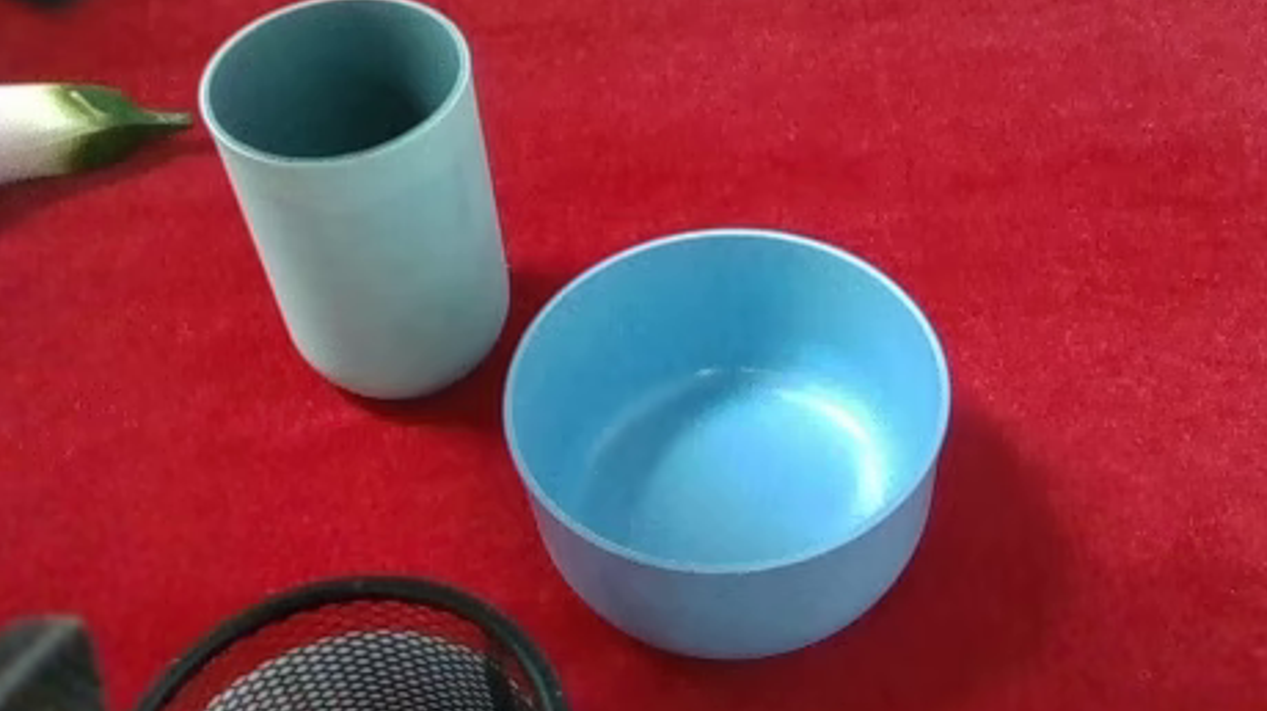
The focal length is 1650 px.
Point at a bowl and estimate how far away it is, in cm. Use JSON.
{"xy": [728, 434], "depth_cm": 44.5}
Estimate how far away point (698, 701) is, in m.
0.394
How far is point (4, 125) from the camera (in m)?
0.530
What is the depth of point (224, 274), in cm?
50.7
